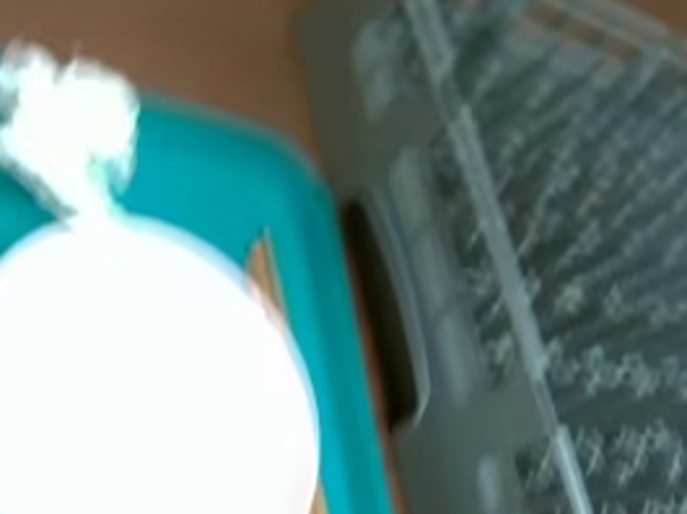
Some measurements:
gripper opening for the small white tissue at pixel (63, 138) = 6.4 cm
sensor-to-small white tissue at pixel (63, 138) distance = 40.6 cm
